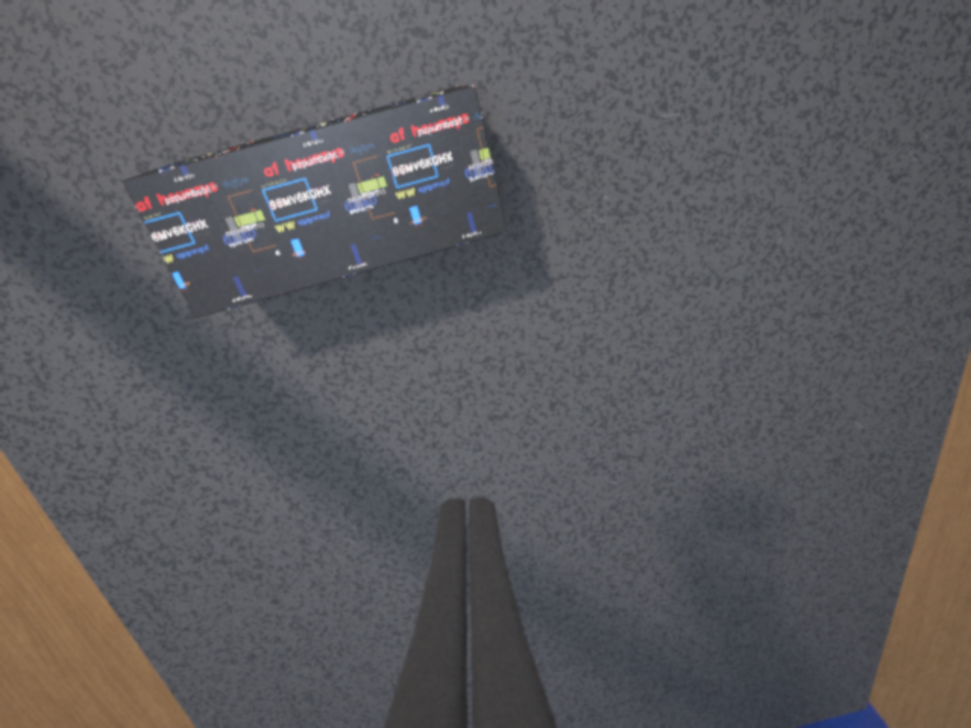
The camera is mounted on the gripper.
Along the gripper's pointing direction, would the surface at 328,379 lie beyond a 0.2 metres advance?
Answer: Yes
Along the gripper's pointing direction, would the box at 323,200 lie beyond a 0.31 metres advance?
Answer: No
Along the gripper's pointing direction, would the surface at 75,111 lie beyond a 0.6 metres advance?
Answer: No
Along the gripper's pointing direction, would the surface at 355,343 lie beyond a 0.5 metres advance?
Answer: No
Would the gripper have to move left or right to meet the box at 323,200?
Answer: left
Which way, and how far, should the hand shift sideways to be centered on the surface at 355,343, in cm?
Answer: left 9
